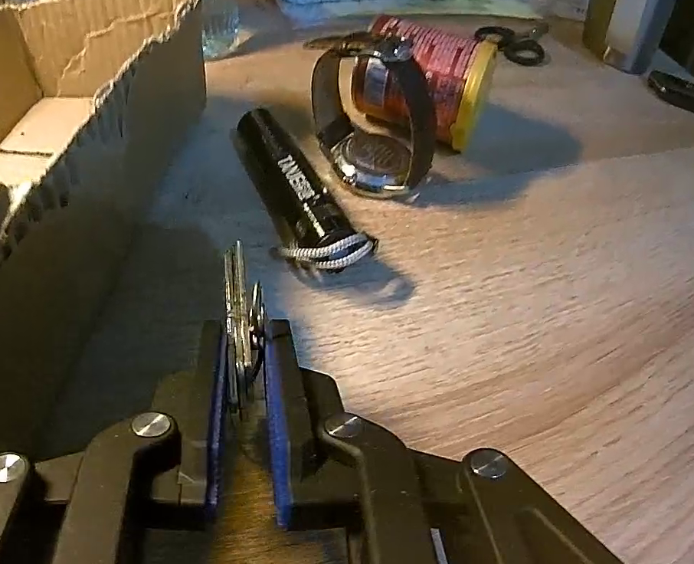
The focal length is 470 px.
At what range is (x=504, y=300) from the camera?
0.180 m

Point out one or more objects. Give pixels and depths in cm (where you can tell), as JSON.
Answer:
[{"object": "cut-down cardboard box", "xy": [96, 138], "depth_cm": 11.3}, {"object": "black flashlight", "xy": [292, 187], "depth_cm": 17.7}, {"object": "wristwatch", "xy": [368, 122], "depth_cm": 24.2}, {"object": "red can", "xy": [433, 77]}]

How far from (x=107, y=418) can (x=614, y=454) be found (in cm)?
17.3

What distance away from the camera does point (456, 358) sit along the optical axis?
0.162m

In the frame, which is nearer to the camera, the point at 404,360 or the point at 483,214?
the point at 404,360

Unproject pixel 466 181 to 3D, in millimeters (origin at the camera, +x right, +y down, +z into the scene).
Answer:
(59, -46, 220)

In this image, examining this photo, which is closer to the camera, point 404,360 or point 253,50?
point 404,360

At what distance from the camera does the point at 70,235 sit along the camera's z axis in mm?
113

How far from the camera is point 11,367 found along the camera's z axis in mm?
94

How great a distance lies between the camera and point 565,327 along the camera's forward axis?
0.573 ft

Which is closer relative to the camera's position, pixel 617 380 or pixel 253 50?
pixel 617 380

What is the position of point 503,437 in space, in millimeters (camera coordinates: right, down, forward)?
(54, 52, 146)

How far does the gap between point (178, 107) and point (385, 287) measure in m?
0.115

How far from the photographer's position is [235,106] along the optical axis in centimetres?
23.7

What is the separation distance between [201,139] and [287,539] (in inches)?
7.18

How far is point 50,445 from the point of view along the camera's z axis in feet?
0.395

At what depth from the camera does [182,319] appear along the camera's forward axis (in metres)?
0.157

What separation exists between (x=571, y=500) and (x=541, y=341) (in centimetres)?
6.1
